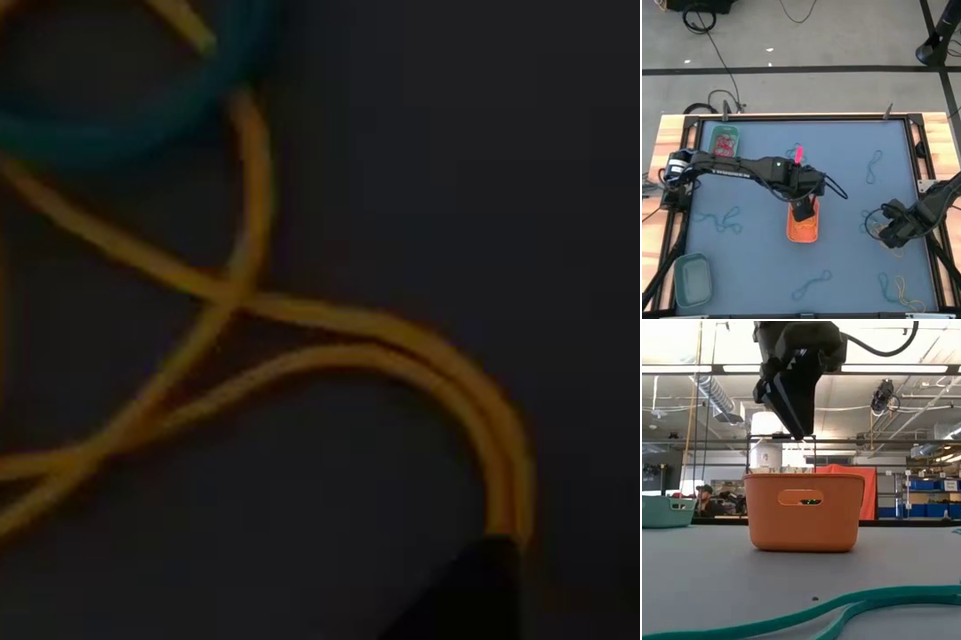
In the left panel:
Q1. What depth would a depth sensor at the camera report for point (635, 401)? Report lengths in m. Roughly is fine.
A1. 0.10m.

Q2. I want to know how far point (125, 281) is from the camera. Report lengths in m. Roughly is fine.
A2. 0.11m.

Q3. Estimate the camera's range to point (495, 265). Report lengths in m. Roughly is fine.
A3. 0.10m.

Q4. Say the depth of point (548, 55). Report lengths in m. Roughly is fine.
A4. 0.10m.

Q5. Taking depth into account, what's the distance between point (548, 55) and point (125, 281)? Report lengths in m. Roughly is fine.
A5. 0.05m.

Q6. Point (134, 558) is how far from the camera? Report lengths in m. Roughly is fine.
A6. 0.11m.

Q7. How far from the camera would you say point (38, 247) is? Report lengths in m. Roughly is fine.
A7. 0.11m.

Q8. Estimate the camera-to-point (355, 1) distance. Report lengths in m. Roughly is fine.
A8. 0.10m.

